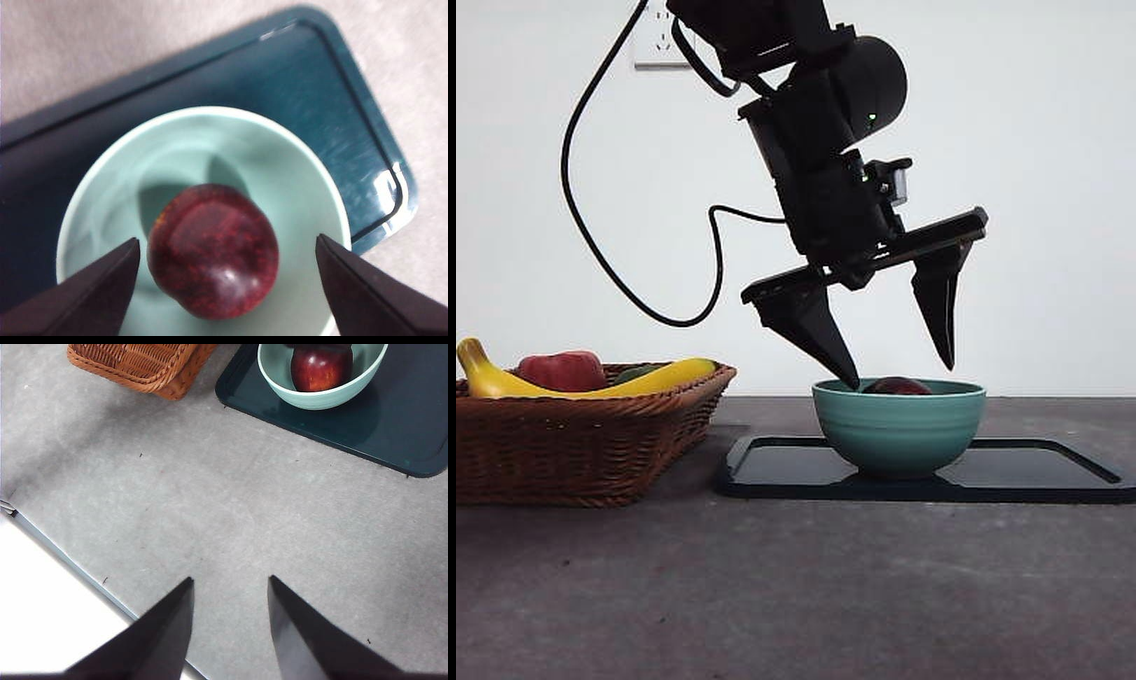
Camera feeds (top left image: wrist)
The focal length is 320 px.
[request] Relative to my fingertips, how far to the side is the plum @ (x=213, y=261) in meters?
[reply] Estimate: 0.007 m left.
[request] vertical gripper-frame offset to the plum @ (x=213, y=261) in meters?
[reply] Approximately 0.010 m down.
